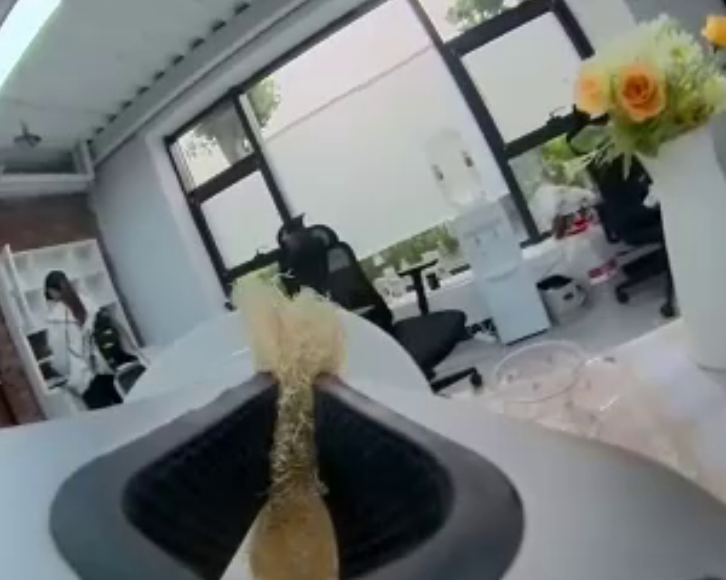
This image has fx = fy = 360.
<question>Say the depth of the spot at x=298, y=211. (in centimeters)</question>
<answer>300.2</answer>
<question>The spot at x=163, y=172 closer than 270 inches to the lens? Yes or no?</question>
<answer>yes</answer>
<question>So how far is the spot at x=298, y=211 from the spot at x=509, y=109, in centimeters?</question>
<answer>183.0</answer>
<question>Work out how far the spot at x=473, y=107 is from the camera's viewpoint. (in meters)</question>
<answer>2.334</answer>
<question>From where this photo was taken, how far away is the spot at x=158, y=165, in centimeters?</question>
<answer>286.9</answer>
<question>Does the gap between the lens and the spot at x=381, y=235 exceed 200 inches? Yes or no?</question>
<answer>no</answer>
